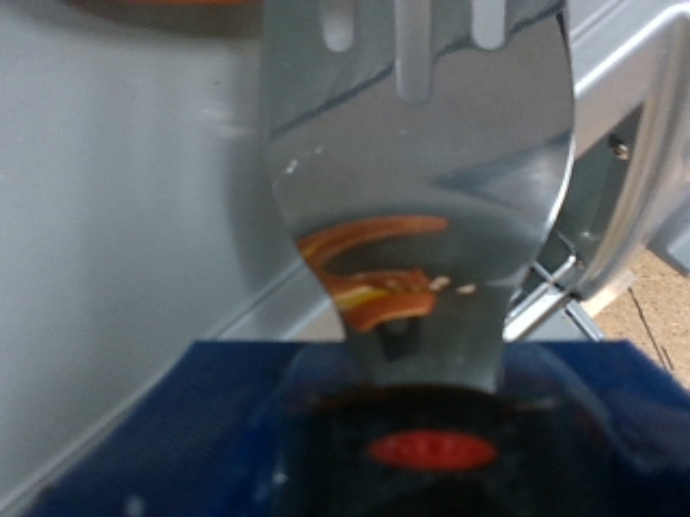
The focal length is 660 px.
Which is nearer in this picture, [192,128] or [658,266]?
[192,128]

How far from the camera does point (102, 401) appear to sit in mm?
123

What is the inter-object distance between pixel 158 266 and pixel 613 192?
14.5 cm

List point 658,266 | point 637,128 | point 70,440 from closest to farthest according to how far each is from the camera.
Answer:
point 70,440 < point 637,128 < point 658,266

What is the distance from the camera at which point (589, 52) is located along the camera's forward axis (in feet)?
0.48

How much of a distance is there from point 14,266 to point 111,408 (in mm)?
35

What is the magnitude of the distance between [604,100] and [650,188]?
0.07m

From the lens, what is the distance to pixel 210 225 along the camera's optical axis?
13.1cm

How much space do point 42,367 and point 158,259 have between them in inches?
1.14

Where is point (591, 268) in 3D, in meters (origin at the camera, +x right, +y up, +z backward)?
(0.092, -0.004, -0.258)

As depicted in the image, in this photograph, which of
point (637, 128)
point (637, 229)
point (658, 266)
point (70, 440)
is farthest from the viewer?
point (658, 266)

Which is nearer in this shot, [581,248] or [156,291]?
[156,291]

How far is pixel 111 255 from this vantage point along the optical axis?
0.426ft

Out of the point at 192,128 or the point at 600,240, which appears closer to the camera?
the point at 192,128

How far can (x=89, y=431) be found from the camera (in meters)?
0.12

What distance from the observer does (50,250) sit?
130 millimetres

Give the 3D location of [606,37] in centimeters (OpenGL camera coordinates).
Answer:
(5.5, 4.8, -14.6)

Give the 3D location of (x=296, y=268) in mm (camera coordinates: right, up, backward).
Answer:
(-12, -2, -128)

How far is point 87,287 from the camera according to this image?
128mm

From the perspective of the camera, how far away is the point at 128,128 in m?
0.14

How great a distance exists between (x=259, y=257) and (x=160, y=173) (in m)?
0.03

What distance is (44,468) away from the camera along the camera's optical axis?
0.12 meters

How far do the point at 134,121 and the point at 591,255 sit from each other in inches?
6.96
